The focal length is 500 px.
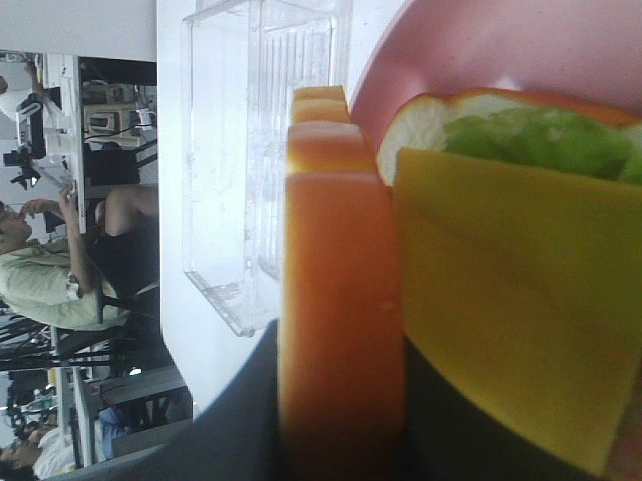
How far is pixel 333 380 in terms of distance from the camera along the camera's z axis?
7.3 cm

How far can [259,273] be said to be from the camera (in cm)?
37.0

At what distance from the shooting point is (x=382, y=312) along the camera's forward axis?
0.075m

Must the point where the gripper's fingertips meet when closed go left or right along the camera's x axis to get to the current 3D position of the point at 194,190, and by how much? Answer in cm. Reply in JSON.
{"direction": "left", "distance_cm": 9.9}

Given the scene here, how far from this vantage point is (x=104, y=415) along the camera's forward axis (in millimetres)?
2919

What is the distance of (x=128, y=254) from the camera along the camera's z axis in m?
1.899

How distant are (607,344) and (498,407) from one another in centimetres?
4.1

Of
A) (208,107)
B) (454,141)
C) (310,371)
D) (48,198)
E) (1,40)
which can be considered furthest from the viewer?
(48,198)

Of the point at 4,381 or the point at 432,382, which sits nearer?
the point at 432,382

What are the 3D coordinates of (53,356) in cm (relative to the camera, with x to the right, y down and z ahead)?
(-131.6, 65.8, 249.4)

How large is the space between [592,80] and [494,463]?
12.7 cm

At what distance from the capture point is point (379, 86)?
0.203m

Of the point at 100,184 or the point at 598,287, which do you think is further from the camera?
the point at 100,184

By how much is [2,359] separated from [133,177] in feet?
3.525

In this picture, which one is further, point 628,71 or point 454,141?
point 454,141

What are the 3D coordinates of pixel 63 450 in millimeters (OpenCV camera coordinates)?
(-1266, 1122, 2492)

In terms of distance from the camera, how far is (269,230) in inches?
14.28

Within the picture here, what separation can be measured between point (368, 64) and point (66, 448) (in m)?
2.836

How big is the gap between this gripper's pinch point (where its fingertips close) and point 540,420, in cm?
6.6

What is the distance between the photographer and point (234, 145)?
1.382ft

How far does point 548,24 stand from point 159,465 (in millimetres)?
161

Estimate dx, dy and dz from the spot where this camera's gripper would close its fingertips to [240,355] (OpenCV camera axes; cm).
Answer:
(-7.2, 8.6, 32.5)

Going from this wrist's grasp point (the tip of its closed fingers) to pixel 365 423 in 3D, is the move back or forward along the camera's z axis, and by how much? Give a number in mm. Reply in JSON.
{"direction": "back", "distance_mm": 47}

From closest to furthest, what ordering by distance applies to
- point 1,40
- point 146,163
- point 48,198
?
point 1,40, point 48,198, point 146,163

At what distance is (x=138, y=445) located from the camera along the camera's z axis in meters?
2.521

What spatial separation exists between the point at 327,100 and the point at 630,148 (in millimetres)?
80

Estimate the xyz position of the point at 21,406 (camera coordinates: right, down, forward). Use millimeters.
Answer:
(-1626, 998, 2749)
